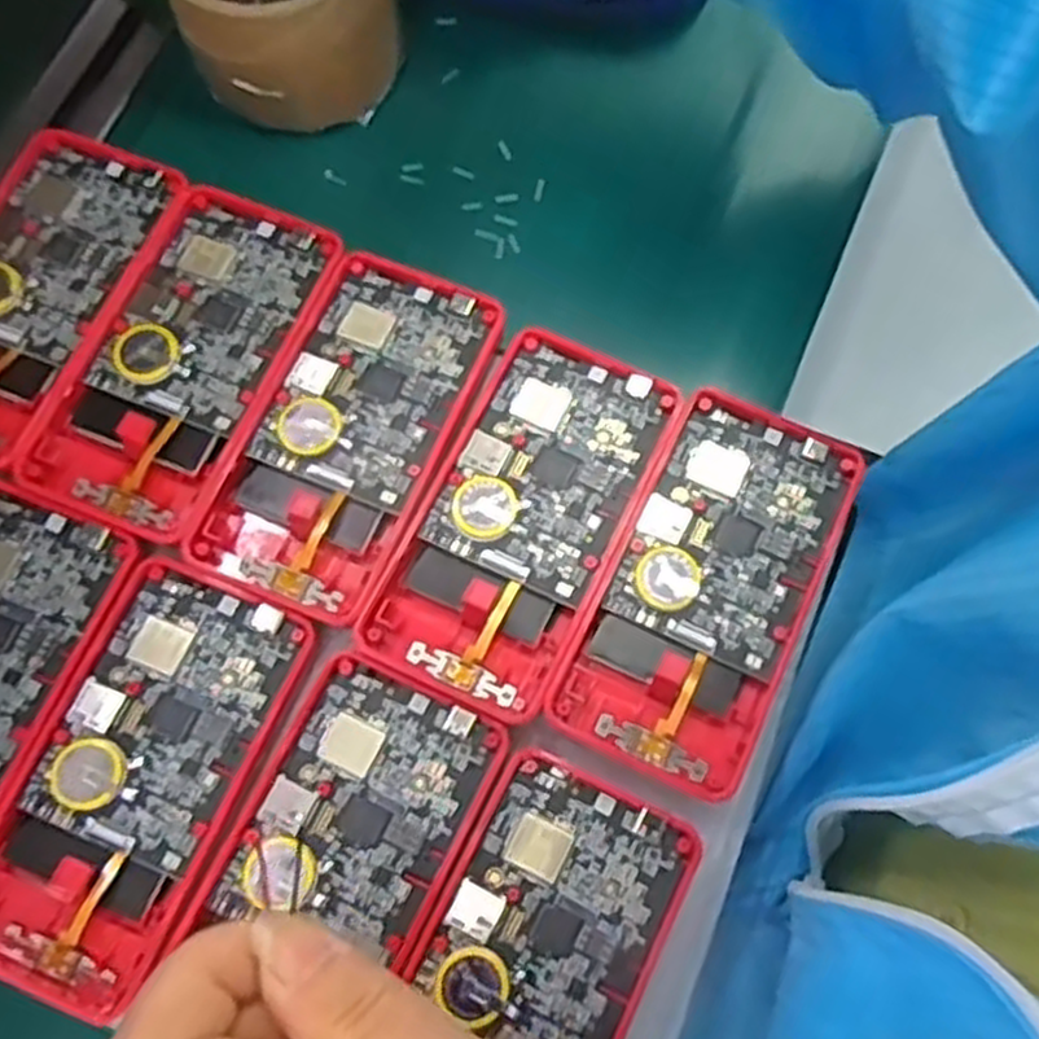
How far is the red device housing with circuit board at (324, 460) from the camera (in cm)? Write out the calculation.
Endpoints: (426, 272), (259, 594)
True size ≈ 11.8 cm
Apparent size = √((426 − 259)² + (594 − 272)²) = 363 px
Focal length ≈ 980 px
Depth = focal length × true size / apparent size = 980 × 11.8 / 363 = 31.9 cm
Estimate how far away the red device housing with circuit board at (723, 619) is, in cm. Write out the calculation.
Endpoints: (790, 422), (633, 766)
True size ≈ 11.8 cm
Apparent size = √((790 − 633)² + (766 − 422)²) = 378 px
Depth = focal length × true size / apparent size = 980 × 11.8 / 378 = 30.6 cm
